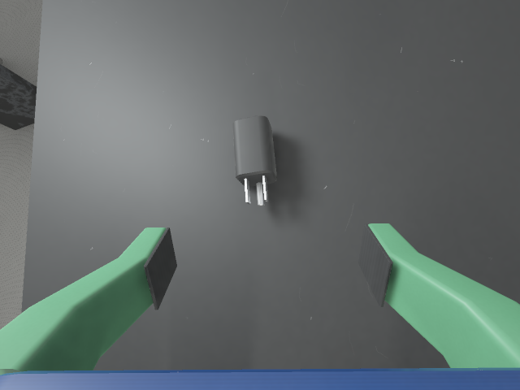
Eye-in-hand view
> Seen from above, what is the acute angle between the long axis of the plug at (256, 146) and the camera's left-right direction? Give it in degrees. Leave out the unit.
85
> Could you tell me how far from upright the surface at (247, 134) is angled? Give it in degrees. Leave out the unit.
90
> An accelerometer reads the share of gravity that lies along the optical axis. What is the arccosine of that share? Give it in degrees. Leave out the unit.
20
